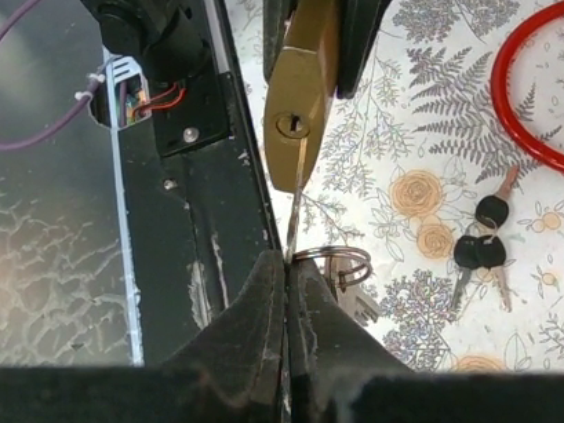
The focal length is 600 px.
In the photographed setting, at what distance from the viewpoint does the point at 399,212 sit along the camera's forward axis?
459 mm

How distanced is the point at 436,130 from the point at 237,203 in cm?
17.4

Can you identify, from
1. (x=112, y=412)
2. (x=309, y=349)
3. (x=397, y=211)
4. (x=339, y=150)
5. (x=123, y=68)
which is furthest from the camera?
(x=123, y=68)

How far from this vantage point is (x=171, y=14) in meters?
0.48

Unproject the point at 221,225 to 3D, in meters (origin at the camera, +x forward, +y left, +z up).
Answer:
(0.503, 0.051, -0.011)

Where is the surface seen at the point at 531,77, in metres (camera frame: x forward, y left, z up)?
(0.467, -0.199, 0.107)

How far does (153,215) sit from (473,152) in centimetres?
27.4

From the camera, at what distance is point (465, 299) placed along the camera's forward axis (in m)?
0.42

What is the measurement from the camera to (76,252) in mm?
537

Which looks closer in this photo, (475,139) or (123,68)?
(475,139)

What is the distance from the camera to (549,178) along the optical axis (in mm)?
433

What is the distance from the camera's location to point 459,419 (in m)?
0.03

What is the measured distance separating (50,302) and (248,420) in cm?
52.3

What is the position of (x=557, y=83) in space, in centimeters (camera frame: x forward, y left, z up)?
(45.9, -21.6, 10.1)

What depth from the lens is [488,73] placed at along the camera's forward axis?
0.48 m

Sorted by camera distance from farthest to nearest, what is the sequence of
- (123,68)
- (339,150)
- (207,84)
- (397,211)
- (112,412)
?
1. (123,68)
2. (207,84)
3. (339,150)
4. (397,211)
5. (112,412)

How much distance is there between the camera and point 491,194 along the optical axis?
442 millimetres

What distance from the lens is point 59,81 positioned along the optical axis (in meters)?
0.63

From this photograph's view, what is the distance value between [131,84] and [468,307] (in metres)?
0.39

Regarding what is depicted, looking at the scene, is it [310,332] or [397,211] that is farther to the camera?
[397,211]

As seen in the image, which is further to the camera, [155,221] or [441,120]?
[155,221]

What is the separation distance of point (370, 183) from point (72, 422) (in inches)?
17.80

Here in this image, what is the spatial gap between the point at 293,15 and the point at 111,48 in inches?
15.59
